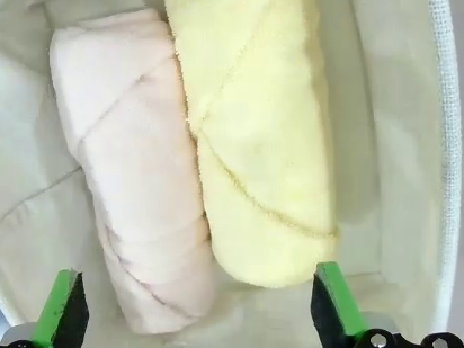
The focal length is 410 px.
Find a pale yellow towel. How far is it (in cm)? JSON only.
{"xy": [257, 89], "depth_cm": 18.2}
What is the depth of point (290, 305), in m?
0.285
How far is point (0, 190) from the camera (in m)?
0.203
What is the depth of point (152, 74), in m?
0.200
